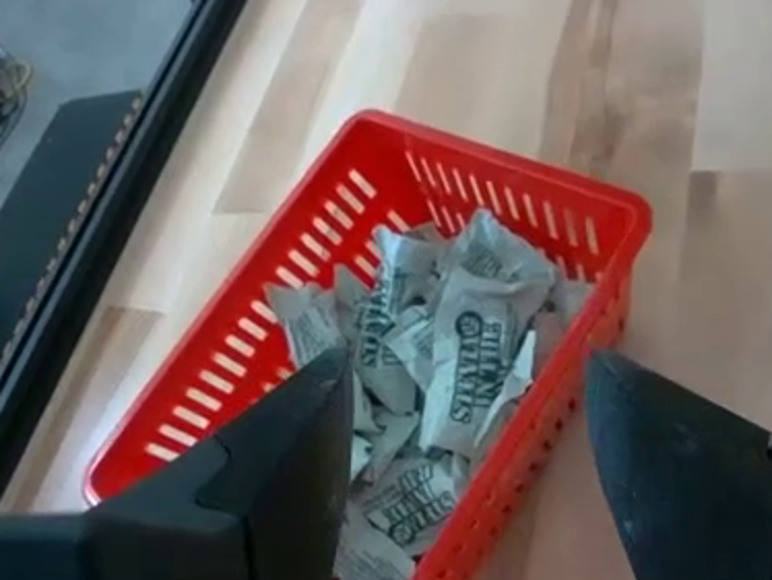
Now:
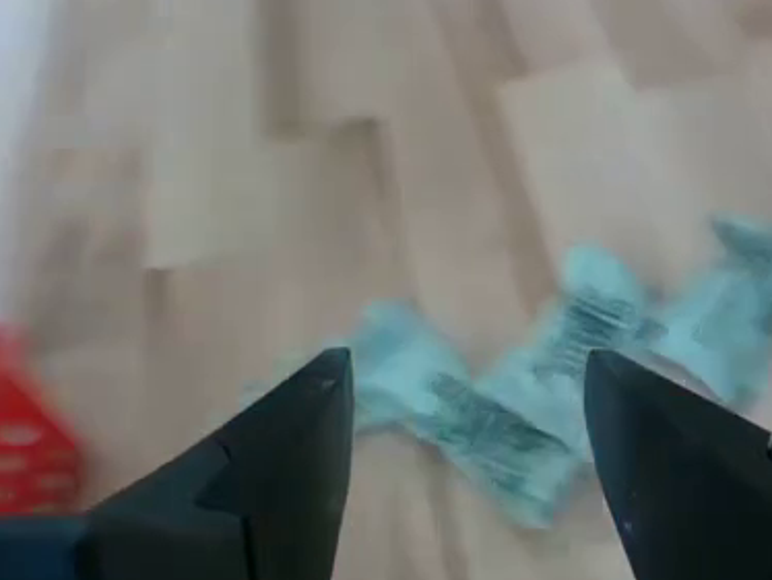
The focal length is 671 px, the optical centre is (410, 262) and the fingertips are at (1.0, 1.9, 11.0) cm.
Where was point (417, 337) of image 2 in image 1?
out of view
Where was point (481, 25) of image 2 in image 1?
out of view
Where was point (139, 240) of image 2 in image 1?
[687, 140]
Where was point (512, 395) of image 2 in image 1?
out of view
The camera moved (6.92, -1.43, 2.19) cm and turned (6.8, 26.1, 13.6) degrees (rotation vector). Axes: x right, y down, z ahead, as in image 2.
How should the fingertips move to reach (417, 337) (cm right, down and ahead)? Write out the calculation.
In image 1: out of view, so can't triangulate
Depth: about 18.7 cm
Right of the camera = (x - centre x) * depth / focal length = (417 - 410) * 18.7 / 671 = 0.2 cm
Down from the camera = (y - centre y) * depth / focal length = (337 - 262) * 18.7 / 671 = 2.1 cm
Offset = (right, down, depth) - fingertips = (0.2, 2.1, 18.7) - (1.0, 1.9, 11.0) = (-0.8, 0.2, 7.7) cm
If I closed now, would that point be between the fingertips? no
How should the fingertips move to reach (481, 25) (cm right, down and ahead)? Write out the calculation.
In image 1: out of view, so can't triangulate
Depth: about 25.6 cm
Right of the camera = (x - centre x) * depth / focal length = (481 - 410) * 25.6 / 671 = 2.7 cm
Down from the camera = (y - centre y) * depth / focal length = (25 - 262) * 25.6 / 671 = -9.0 cm
Offset = (right, down, depth) - fingertips = (2.7, -9.0, 25.6) - (1.0, 1.9, 11.0) = (1.7, -10.9, 14.6) cm
If I closed now, would that point be between the fingertips? no
